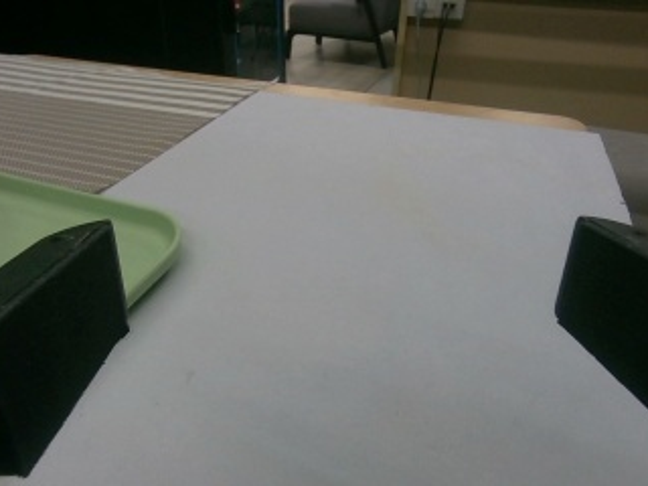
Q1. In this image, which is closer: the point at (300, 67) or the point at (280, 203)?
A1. point at (280, 203)

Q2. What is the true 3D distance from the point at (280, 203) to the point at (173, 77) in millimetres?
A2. 325

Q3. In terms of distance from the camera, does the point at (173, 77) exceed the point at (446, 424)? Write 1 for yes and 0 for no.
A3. 1

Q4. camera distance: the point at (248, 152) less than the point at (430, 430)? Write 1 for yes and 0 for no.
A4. 0

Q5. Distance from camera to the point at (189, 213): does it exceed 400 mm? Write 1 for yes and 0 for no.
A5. 0

